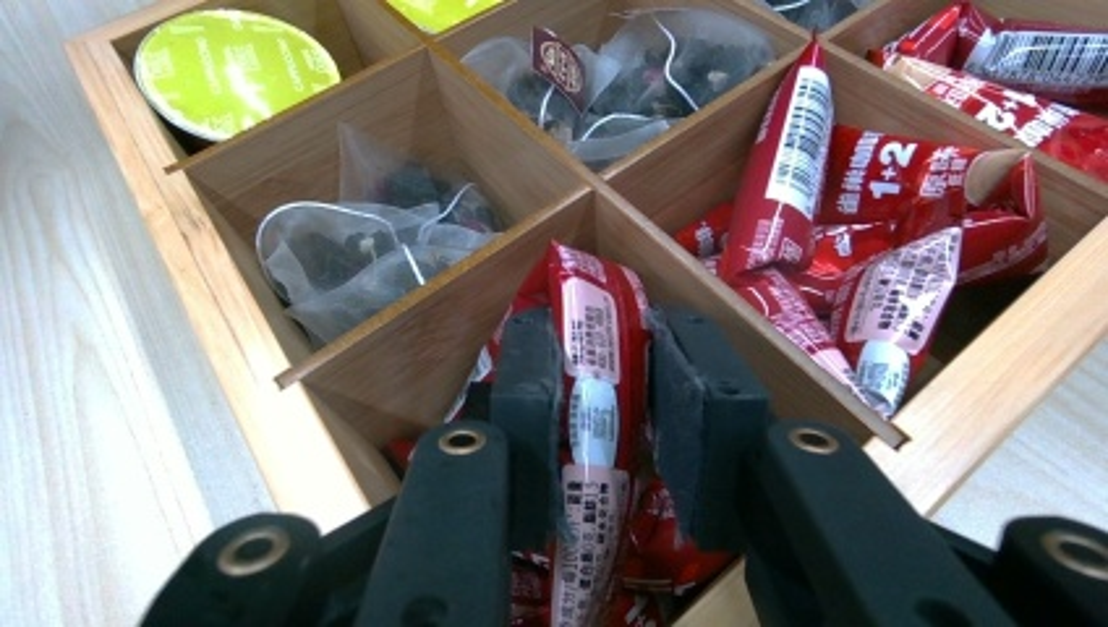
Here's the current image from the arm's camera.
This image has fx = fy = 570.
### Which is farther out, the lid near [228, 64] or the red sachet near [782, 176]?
the lid

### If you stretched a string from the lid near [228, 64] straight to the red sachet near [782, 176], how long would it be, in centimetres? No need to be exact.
16 cm

